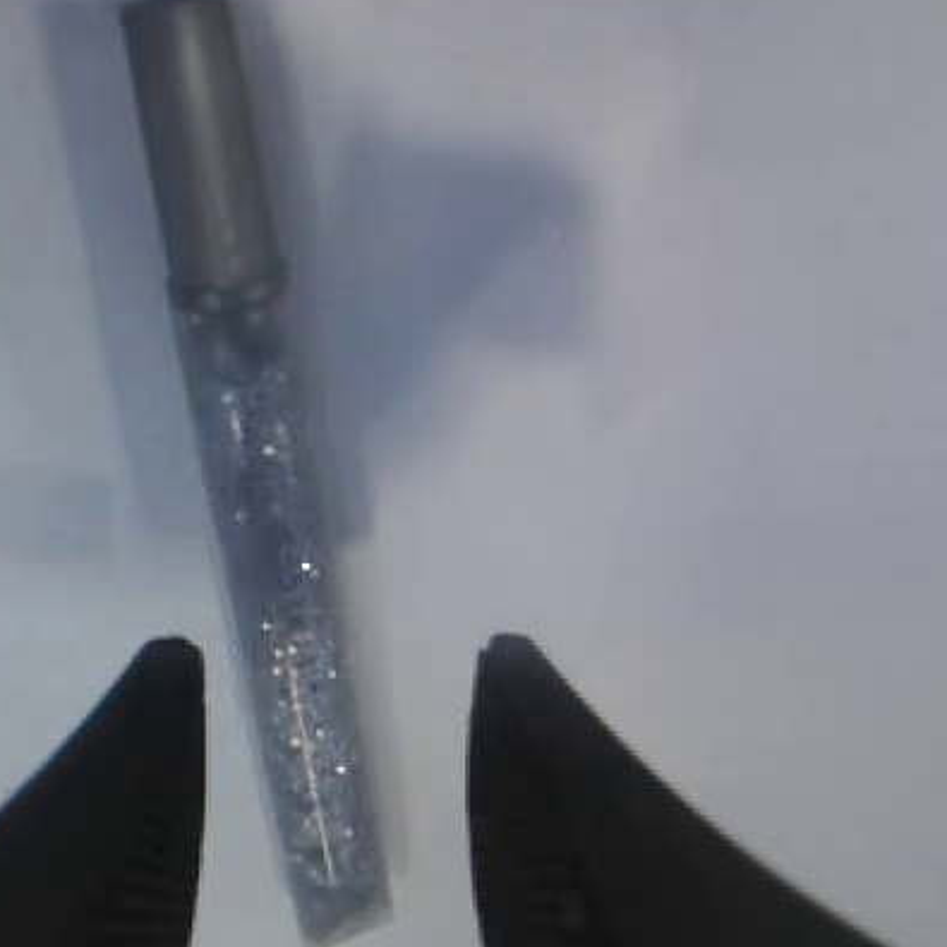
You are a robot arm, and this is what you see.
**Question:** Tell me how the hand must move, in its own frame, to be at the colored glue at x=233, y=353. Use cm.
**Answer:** 1.2 centimetres left, 3.0 centimetres up, 2.8 centimetres forward

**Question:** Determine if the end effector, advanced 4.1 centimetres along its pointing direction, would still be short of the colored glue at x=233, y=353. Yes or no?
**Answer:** No

